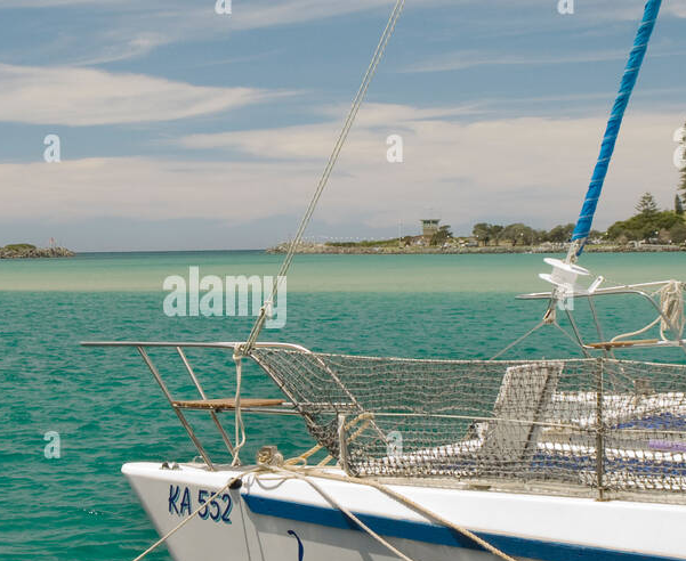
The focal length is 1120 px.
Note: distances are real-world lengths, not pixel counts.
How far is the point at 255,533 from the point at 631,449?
9.40 feet

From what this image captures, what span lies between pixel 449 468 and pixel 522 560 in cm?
119

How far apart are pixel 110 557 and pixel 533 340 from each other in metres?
34.9

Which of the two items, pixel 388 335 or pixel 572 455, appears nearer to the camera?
pixel 572 455

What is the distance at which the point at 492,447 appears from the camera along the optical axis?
28.8 ft

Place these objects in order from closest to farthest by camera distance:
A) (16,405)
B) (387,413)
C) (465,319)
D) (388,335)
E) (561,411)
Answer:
(387,413) < (561,411) < (16,405) < (388,335) < (465,319)

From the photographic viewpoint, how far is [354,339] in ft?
168

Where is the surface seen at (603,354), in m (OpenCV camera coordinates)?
(3.02, 0.88, 13.51)

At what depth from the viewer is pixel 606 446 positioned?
8.56 m

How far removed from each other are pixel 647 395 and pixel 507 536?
6.53ft

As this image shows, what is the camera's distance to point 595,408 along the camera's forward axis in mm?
8886

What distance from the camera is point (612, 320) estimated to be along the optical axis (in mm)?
67423

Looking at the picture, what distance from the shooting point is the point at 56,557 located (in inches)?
561

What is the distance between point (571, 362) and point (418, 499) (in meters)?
1.53

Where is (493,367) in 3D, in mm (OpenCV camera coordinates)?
(1266, 749, 9698)

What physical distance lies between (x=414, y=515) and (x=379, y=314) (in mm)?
67162

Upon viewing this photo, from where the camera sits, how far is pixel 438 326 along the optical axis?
59.9 metres

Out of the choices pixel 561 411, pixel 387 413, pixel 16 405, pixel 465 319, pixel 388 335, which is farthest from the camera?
pixel 465 319

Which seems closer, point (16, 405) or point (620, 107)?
point (620, 107)

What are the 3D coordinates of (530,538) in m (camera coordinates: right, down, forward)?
(1.25, 1.74, 7.61)

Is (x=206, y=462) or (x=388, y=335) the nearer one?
(x=206, y=462)

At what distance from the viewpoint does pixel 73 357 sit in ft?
143

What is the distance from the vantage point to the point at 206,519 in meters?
8.92
